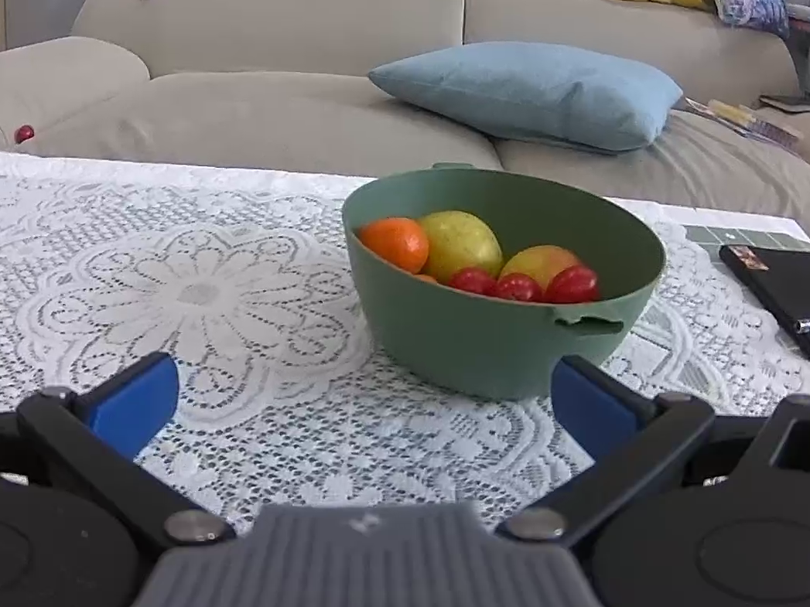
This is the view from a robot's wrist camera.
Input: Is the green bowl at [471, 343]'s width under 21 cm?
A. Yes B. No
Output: A
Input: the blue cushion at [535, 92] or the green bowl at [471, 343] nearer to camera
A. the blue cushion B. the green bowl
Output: B
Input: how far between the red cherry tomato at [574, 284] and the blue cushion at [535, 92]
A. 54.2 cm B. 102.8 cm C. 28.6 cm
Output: A
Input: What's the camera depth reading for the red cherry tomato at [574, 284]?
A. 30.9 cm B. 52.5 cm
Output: A
